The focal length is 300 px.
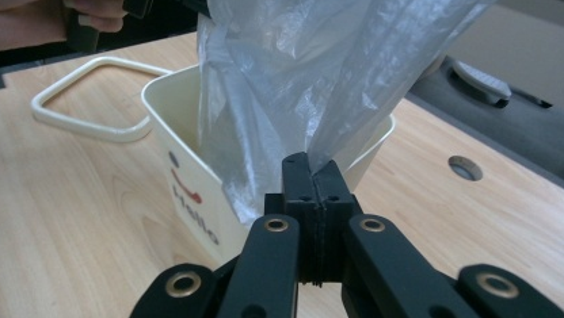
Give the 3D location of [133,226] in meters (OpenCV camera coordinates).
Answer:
(-0.150, 0.069, 0.296)

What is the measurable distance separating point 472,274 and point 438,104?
1.853 meters

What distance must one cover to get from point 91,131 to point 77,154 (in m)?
0.035

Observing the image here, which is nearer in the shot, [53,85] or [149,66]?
[53,85]

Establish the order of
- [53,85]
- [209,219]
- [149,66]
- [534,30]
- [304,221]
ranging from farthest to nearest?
[534,30] > [149,66] > [53,85] > [209,219] > [304,221]

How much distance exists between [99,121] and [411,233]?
0.420 meters

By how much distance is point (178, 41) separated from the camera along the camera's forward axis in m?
0.573

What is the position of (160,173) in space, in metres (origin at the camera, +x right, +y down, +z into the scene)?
(-0.143, 0.018, 0.346)

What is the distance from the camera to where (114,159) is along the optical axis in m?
0.352

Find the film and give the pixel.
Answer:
[292, 83]

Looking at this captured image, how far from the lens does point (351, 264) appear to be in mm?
72

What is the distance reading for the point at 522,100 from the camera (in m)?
1.813

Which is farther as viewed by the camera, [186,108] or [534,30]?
[534,30]

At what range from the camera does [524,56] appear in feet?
3.922

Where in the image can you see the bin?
(182,141)

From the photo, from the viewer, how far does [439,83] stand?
184.3 centimetres

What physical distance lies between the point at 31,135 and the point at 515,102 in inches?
89.17

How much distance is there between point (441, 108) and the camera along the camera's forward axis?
164.2 cm

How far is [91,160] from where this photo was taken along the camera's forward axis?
345 millimetres
